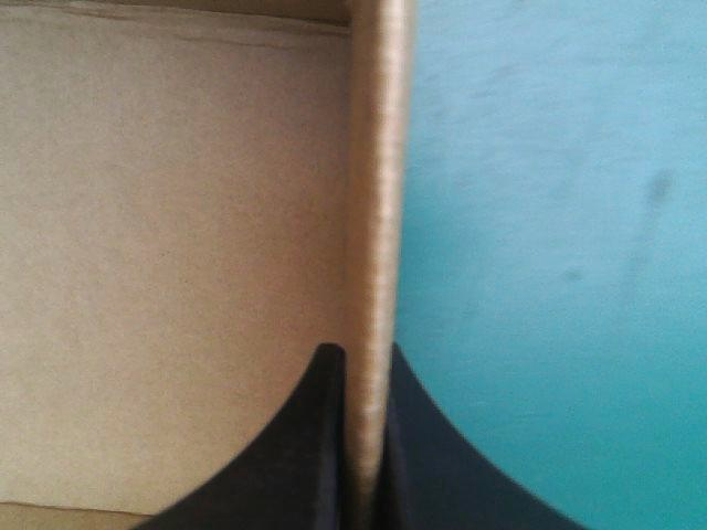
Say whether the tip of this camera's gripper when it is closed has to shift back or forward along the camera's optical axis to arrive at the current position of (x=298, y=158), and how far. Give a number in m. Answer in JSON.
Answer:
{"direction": "forward", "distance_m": 0.037}

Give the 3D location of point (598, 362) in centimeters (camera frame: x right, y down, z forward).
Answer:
(9.1, 4.6, 20.5)

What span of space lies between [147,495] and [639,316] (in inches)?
7.46

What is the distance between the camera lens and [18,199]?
0.538 ft

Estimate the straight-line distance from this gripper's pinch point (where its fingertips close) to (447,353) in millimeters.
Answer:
89

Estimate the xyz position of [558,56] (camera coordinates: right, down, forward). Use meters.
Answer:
(0.068, -0.060, 0.181)

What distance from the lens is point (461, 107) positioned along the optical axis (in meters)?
0.18

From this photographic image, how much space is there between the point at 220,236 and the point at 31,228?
57 mm

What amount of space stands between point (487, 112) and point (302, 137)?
6.8 centimetres

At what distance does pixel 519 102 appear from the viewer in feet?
0.60

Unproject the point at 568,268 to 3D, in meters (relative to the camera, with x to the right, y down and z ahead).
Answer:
(0.078, 0.011, 0.197)

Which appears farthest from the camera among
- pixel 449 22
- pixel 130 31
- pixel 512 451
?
pixel 512 451

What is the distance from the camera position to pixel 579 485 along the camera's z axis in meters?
0.21

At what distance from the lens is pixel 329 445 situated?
7.9 cm

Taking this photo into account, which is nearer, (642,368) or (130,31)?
(130,31)

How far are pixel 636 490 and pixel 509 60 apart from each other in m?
0.17

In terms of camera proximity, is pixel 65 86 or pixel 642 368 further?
pixel 642 368

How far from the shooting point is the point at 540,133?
187 mm

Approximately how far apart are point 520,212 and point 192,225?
0.11 metres

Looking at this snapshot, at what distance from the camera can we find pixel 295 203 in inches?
6.43

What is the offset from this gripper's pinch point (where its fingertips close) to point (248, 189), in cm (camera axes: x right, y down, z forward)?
(-3.2, -4.7, 4.0)

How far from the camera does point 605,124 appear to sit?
0.610 feet

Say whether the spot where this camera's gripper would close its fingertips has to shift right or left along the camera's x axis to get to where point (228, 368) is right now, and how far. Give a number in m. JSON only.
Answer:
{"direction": "left", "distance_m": 0.042}

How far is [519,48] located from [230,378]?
14.5 centimetres

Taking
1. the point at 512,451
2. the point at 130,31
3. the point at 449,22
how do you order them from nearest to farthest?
the point at 130,31 < the point at 449,22 < the point at 512,451

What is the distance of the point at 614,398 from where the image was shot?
0.21 meters
